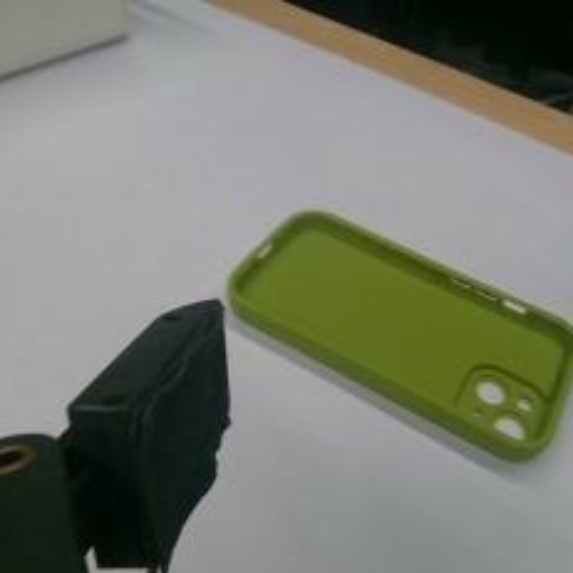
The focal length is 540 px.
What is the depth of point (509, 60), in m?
2.016
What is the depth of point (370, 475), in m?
0.200
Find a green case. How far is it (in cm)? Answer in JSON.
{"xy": [457, 350], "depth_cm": 23.9}
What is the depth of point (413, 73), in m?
0.467
